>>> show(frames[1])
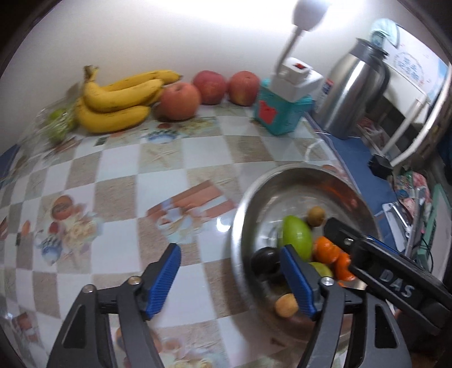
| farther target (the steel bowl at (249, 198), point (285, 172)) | point (285, 172) |
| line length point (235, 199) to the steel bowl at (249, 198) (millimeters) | 36 |
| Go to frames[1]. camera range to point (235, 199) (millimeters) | 215 |
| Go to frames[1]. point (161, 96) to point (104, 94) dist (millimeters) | 108 |
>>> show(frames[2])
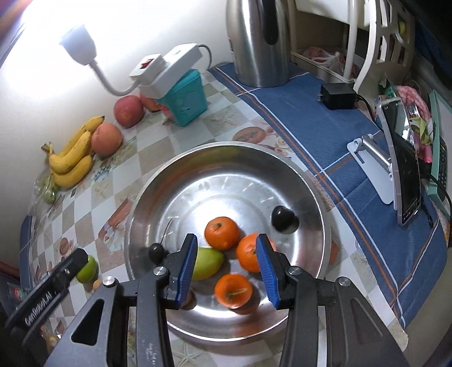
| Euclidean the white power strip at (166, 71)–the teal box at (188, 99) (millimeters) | 70 |
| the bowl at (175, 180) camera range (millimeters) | 229 |
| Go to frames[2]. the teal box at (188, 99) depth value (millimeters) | 256 |
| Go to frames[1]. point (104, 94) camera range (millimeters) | 200 |
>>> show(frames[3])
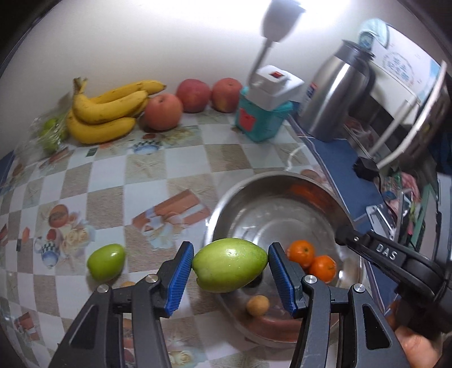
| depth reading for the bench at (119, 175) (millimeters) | 226 |
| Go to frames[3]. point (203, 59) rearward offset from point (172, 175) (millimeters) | 60 |
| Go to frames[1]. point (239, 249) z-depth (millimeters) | 153 |
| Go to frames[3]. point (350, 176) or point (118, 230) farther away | point (350, 176) |
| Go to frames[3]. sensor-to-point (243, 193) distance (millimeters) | 223 |
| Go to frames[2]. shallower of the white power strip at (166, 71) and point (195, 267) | point (195, 267) |
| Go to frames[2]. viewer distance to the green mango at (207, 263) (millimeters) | 161 |
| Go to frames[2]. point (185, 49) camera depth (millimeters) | 198 |
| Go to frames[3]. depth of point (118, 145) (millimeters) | 256 |
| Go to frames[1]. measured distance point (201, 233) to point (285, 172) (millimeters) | 128 |
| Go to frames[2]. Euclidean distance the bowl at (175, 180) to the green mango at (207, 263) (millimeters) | 121 |
